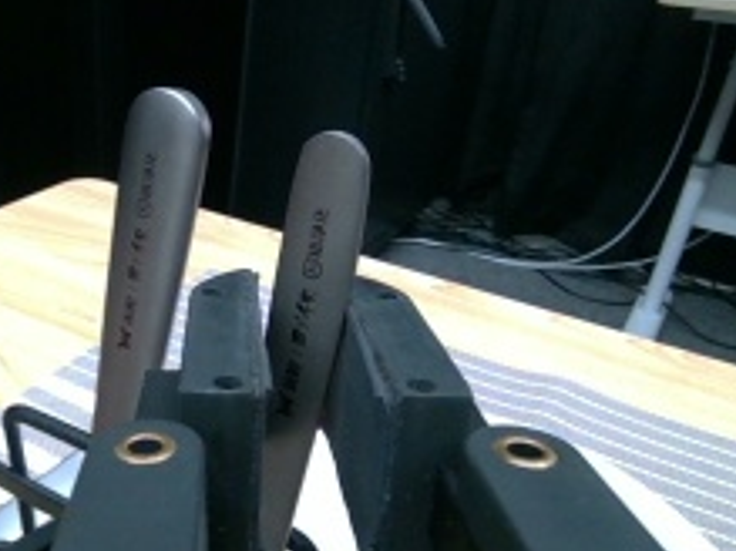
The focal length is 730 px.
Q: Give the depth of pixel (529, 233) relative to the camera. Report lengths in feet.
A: 7.0
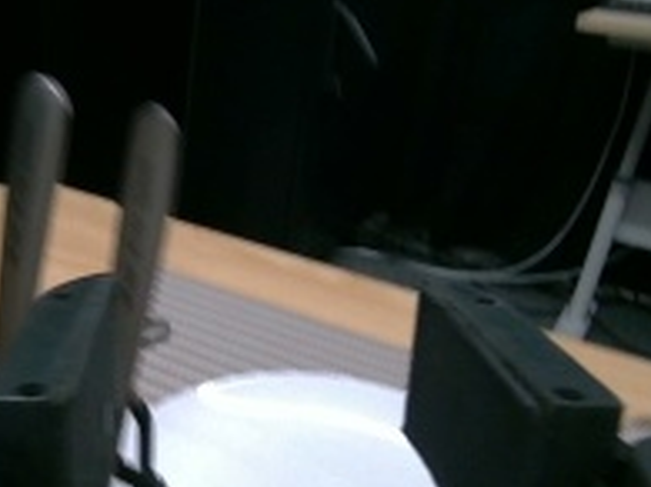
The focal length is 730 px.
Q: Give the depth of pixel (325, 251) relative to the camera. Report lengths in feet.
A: 6.4
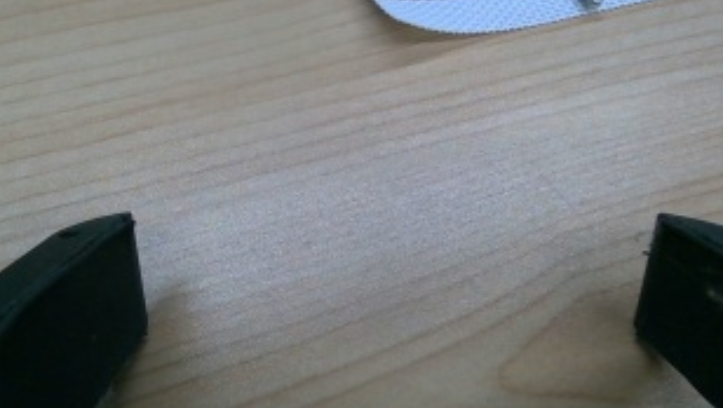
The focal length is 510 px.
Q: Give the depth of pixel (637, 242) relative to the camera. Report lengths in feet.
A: 0.4
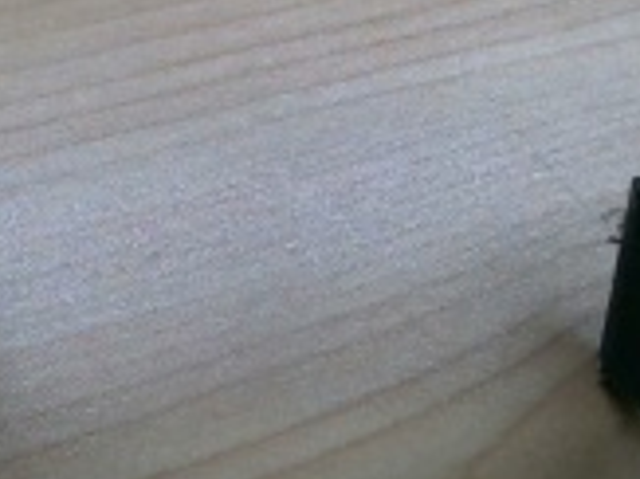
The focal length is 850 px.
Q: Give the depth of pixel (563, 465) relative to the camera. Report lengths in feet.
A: 0.4
